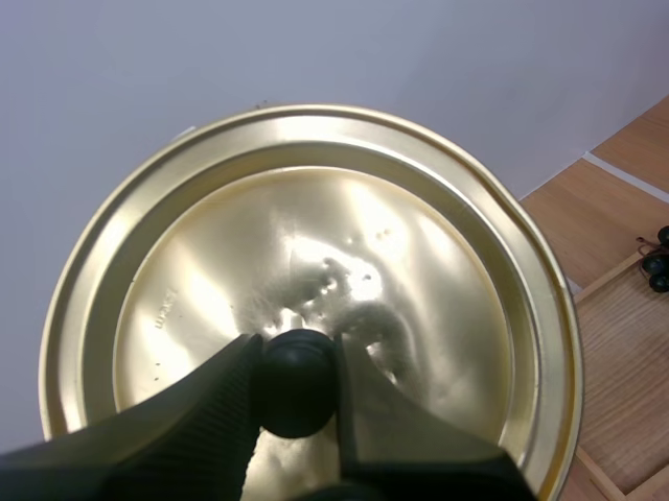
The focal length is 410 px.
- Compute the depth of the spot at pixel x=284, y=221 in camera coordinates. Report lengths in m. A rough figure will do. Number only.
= 0.15
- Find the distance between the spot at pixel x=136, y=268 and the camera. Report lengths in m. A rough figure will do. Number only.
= 0.15
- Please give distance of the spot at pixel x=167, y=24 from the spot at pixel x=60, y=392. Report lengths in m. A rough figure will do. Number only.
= 0.21
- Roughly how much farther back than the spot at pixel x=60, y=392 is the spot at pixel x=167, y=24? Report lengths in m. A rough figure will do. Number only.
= 0.11
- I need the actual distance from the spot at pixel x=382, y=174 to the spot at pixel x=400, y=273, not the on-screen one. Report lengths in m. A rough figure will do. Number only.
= 0.04
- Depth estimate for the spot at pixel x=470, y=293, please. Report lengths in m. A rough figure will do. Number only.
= 0.14
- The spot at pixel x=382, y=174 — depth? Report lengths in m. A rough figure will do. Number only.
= 0.15
